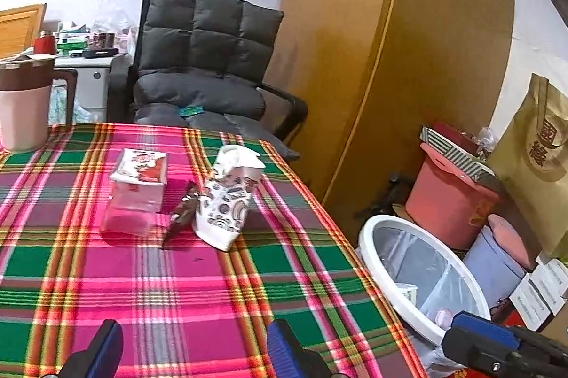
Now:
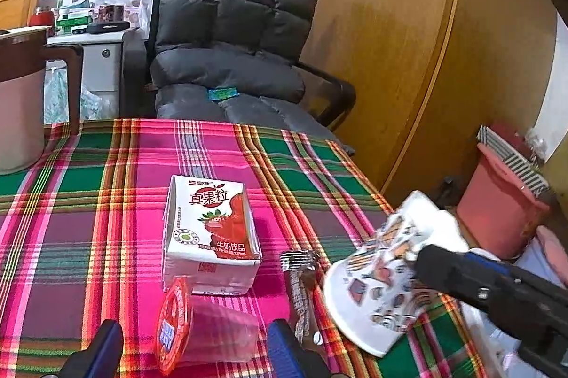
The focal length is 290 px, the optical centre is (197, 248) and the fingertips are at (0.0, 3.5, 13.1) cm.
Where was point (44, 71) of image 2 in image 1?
[51, 86]
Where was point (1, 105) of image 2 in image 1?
[22, 106]
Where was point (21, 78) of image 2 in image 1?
[36, 89]
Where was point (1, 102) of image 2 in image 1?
[22, 104]
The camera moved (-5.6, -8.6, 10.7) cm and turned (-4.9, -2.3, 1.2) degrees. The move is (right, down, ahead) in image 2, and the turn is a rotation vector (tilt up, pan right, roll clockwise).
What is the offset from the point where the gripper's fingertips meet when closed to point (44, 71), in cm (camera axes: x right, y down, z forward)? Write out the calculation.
Same point in image 1: (51, 86)
Lens distortion: too large to triangulate
Depth ≈ 19.9 cm
Right of the camera ≈ -13.9 cm
Down from the camera ≈ -16.1 cm
Offset = (right, down, depth) − fingertips = (-13.9, -16.1, 19.9) − (0.0, 3.5, 13.1) = (-13.9, -19.6, 6.8) cm
Between the fingers? no
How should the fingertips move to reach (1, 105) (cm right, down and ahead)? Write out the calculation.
Same point in image 1: (22, 106)
Lens distortion: too large to triangulate
Depth ≈ 18.0 cm
Right of the camera ≈ -16.5 cm
Down from the camera ≈ -12.1 cm
Offset = (right, down, depth) − fingertips = (-16.5, -12.1, 18.0) − (0.0, 3.5, 13.1) = (-16.5, -15.6, 4.9) cm
Between the fingers? no
